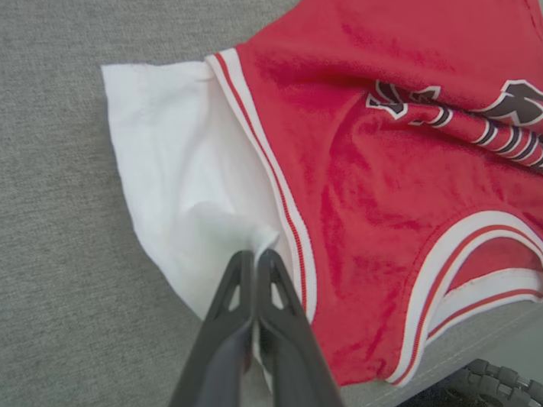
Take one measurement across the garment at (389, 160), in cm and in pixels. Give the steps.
Actual span ~ 21.5 cm
Edge pixels: (301, 1), (474, 314)
Span in the image = sqrt((474 - 301)**2 + (314 - 1)**2) = 358 px
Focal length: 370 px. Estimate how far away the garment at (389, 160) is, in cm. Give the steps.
Distance = focal length * actual span / span in the image = 370 * 21.5 / 358 = 22.2 cm
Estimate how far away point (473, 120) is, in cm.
21.3
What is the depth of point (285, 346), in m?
0.074
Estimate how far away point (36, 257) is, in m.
0.144
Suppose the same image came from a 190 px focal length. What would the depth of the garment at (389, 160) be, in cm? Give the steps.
Distance = focal length * actual span / span in the image = 190 * 21.5 / 358 = 11.4 cm
